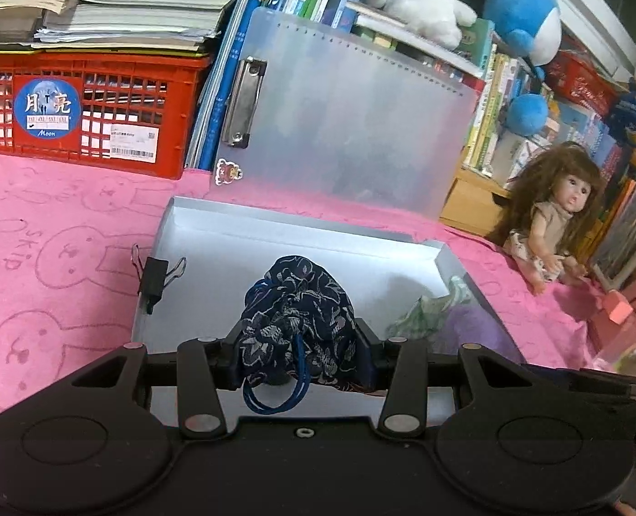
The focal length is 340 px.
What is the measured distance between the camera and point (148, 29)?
248 mm

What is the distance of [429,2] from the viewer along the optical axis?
1.223ft

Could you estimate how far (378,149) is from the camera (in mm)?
418

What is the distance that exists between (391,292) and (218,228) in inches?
6.79

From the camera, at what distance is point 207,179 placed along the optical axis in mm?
386

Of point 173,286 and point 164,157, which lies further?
point 164,157

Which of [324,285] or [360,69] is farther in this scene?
[360,69]

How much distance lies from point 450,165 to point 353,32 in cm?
22.9

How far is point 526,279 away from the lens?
1.532 feet

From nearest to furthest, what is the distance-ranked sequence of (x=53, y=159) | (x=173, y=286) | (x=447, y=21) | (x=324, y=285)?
1. (x=324, y=285)
2. (x=173, y=286)
3. (x=53, y=159)
4. (x=447, y=21)

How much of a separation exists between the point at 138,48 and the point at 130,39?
1.6cm

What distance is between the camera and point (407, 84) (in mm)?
378

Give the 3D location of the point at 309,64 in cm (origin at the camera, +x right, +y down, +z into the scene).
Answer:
(-0.8, -21.5, 33.6)

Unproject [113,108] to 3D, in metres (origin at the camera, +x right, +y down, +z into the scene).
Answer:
(-0.228, -0.165, 0.303)

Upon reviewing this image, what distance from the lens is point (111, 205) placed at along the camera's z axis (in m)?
0.29

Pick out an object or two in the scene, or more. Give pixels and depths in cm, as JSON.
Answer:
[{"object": "glossy red plastic crate", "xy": [74, 111], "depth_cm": 29.1}, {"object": "dark blue flowered drawstring pouch", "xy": [297, 316], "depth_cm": 12.9}, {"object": "black binder clip", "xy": [154, 277], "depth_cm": 19.9}]

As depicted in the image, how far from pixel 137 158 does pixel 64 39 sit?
172 mm

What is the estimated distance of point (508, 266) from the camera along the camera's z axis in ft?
1.57
